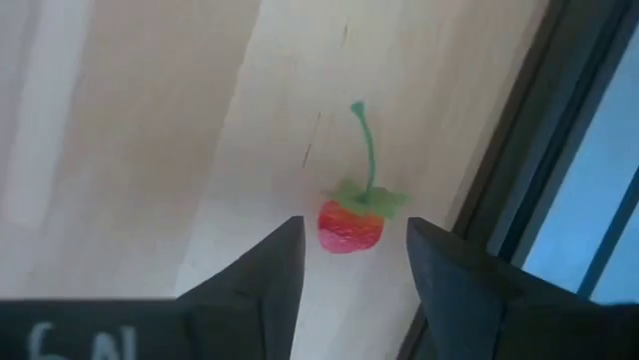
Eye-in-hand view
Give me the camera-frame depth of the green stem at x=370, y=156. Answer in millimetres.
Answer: 127 millimetres, roughly.
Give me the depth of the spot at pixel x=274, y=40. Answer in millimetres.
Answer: 114 millimetres, roughly.
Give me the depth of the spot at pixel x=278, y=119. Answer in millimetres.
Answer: 121 millimetres, roughly.
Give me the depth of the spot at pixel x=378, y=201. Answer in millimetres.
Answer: 130 millimetres, roughly.
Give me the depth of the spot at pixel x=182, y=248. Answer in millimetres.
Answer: 125 millimetres, roughly.
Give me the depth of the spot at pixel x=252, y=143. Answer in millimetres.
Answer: 121 millimetres, roughly.
